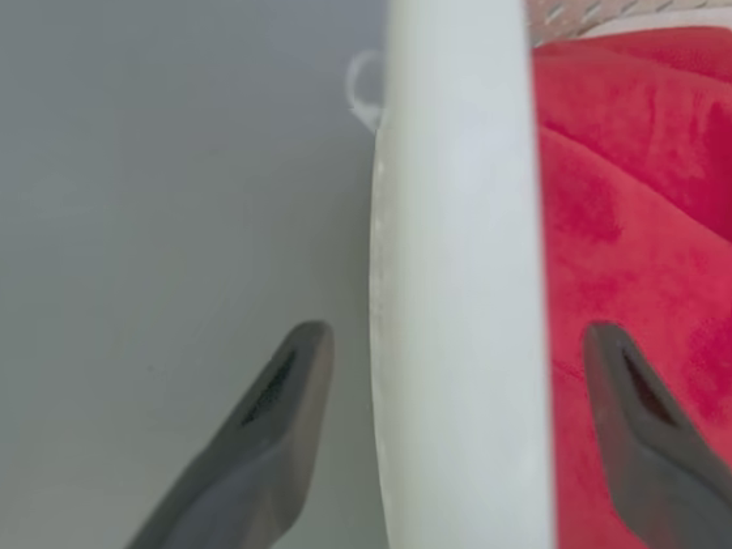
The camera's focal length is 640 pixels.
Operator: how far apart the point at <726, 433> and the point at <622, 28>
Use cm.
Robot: 11.2
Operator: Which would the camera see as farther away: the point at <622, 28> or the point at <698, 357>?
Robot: point at <622, 28>
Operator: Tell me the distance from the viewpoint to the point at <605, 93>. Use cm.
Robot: 15.4
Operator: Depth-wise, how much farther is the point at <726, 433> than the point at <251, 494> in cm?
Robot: 6.0
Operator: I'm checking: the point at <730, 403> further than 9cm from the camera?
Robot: yes
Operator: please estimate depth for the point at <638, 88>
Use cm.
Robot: 15.2
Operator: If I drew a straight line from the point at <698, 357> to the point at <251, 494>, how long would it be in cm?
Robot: 11.3
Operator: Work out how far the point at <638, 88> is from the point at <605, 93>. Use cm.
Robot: 0.8
